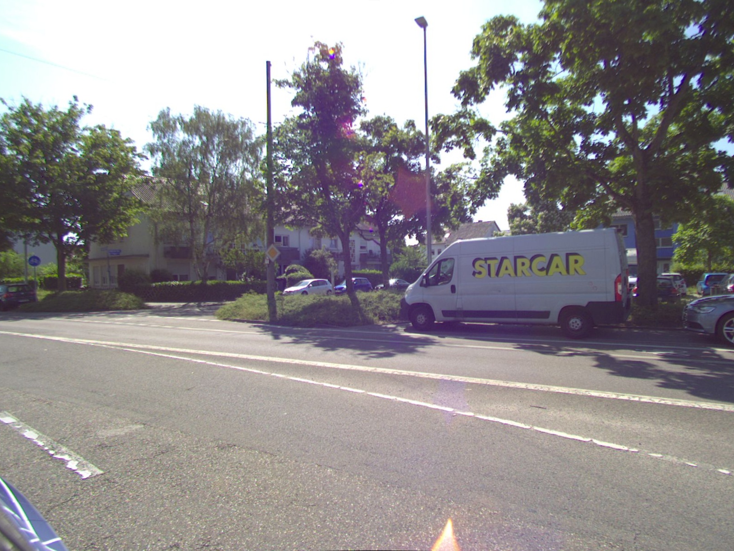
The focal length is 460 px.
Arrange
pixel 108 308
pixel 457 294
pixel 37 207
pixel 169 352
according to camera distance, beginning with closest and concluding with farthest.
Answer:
pixel 169 352 < pixel 457 294 < pixel 108 308 < pixel 37 207

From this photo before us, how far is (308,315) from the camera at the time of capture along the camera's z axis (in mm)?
16050

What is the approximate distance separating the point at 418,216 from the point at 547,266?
13878 millimetres

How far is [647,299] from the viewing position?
12307mm

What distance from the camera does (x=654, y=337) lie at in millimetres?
10490

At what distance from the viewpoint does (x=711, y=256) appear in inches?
1245

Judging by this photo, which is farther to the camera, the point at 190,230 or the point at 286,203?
the point at 190,230

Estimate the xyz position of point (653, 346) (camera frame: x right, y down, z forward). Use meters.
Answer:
(5.96, 1.43, 9.40)

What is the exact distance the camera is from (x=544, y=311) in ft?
35.4

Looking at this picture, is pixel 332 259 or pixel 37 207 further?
pixel 332 259

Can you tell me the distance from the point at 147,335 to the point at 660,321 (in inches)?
545

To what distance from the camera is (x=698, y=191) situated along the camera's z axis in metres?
11.3

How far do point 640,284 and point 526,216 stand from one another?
24.1 metres

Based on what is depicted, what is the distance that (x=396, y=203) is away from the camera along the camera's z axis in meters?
25.0

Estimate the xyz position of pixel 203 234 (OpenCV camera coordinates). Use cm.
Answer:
(-1131, -272, 3194)

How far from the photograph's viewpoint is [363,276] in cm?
4466

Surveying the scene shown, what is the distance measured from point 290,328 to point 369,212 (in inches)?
484

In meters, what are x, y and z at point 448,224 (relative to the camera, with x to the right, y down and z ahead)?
(4.20, -2.54, 23.56)

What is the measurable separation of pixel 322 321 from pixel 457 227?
1430cm

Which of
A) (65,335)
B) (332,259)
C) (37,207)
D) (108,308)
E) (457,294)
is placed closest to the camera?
(457,294)

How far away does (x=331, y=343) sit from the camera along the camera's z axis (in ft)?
34.7

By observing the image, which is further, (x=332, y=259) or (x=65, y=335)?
(x=332, y=259)

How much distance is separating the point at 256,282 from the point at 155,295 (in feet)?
26.1
